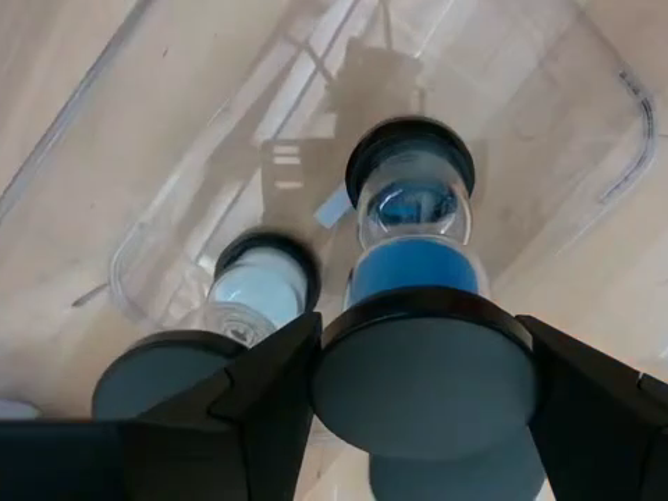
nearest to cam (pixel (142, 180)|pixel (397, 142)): pixel (397, 142)
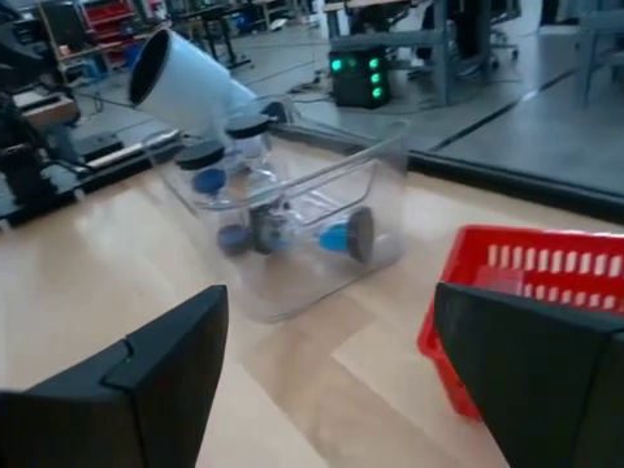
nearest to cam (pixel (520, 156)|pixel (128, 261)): pixel (128, 261)
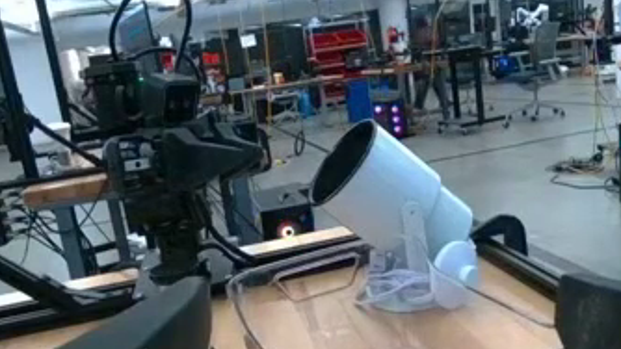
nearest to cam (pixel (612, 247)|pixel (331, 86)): pixel (612, 247)
